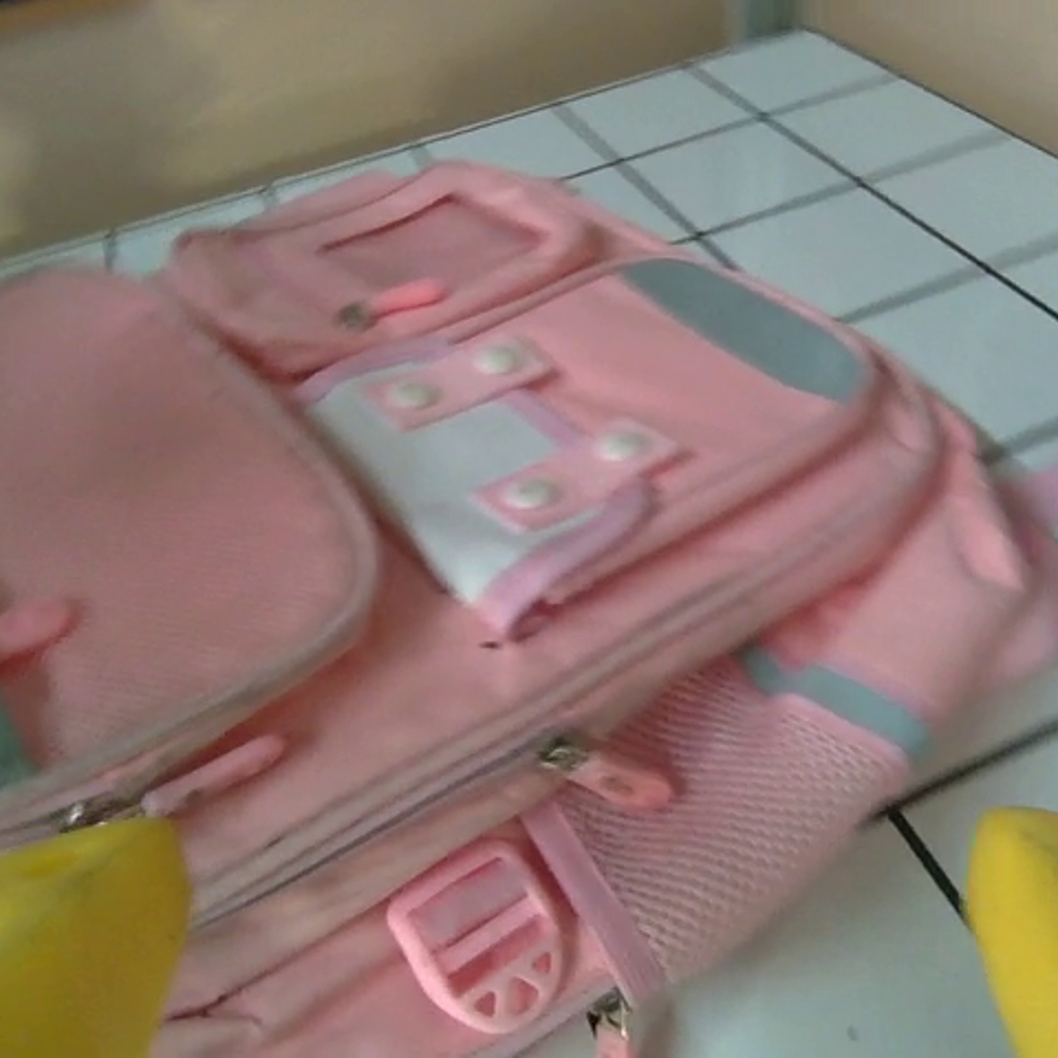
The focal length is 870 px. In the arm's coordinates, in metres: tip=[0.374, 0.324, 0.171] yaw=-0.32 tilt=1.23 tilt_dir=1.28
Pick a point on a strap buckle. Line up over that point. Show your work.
Strap buckle: at (477, 962)
Where the gripper would land: below the picture
Offset right in the picture ~ -0.029 m
Offset up in the picture ~ 0.025 m
Picture right, in the arm's axes = (cos(yaw), sin(yaw)) = (cos(-0.32), sin(-0.32)) = (0.949, -0.315)
Picture up, in the arm's axes = (-sin(yaw), cos(yaw)) = (0.315, 0.949)
Move = offset right * picture right + offset up * picture up = -0.029 * (0.949, -0.315) + 0.025 * (0.315, 0.949) = (-0.020, 0.033) m
New position = tip + move = (0.374, 0.324) + (-0.020, 0.033) = (0.354, 0.357) m
Distance to move = sqrt((-0.020)**2 + 0.033**2) = 0.039 m
Lined up to begin with (within 0.02 m)? 0.039 >= 0.02, so no
